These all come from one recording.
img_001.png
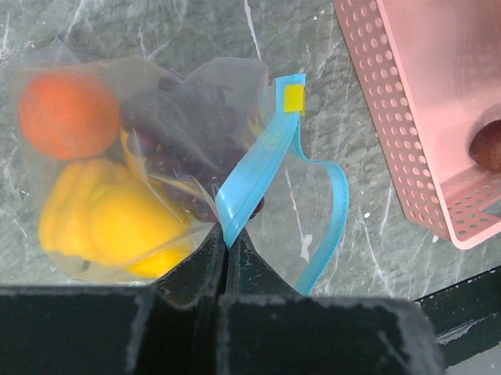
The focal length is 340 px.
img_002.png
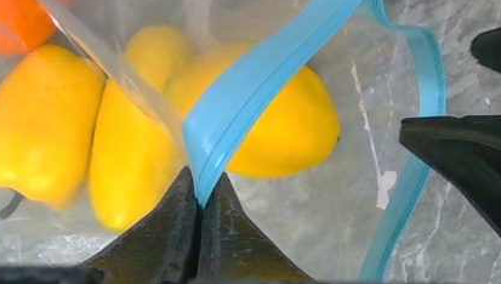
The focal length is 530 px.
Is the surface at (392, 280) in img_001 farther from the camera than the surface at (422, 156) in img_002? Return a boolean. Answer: true
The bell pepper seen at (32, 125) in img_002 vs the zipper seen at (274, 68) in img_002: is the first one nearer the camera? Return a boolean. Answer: false
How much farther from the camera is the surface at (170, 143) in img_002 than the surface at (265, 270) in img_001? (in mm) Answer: 184
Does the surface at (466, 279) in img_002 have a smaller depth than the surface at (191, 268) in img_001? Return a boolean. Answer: false
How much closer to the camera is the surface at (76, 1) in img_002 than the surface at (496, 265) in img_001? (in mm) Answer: 168
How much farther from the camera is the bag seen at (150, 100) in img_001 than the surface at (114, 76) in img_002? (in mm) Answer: 51
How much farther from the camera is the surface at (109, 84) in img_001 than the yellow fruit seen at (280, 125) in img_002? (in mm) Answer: 75
